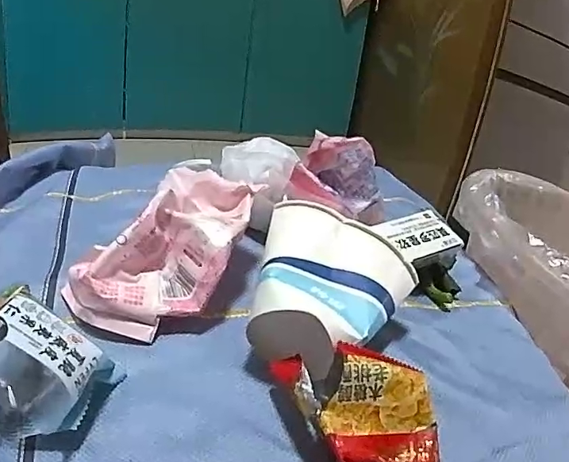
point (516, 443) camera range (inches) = 9
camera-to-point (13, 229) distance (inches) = 13
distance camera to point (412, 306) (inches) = 12
